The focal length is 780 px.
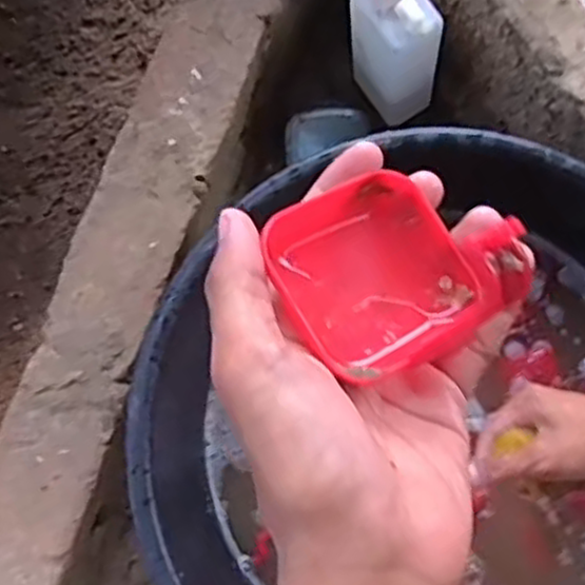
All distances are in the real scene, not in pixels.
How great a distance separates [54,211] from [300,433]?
866mm

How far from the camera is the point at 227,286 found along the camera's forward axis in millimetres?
240

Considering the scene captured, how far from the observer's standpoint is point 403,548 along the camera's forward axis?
0.711 ft

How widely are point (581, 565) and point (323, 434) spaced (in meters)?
0.639

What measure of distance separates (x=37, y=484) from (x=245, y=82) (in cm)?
45.4

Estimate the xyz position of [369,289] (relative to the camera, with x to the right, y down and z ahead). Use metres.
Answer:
(0.028, -0.001, 0.276)

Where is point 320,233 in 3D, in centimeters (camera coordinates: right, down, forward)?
(1.0, -2.0, 27.0)

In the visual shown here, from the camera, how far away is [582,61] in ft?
2.357

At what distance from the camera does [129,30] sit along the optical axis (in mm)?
1051

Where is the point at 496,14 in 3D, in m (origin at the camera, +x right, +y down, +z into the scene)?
(0.205, -0.278, 0.763)

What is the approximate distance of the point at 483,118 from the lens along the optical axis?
94.3cm

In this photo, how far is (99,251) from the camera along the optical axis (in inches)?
31.85

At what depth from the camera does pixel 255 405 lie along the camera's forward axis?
0.712ft

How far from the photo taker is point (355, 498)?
8.28 inches

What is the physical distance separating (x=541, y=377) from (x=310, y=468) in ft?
2.051

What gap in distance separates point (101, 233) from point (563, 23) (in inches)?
19.67

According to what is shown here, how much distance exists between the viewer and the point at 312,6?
95.8cm
